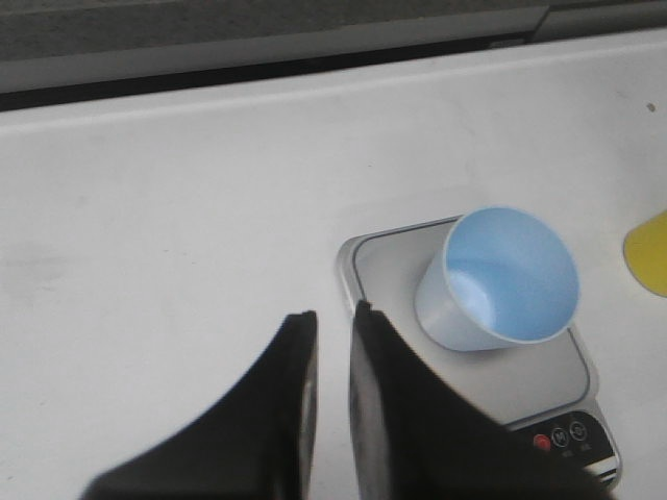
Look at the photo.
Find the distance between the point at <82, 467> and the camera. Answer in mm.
Approximately 303 mm.
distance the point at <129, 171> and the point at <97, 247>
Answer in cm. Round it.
Just about 6 cm.
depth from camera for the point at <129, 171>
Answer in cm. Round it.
I'd estimate 38 cm.
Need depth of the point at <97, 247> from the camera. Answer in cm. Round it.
About 36 cm from the camera.
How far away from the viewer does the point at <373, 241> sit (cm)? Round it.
I'd say 35 cm.
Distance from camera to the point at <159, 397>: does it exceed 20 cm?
Yes
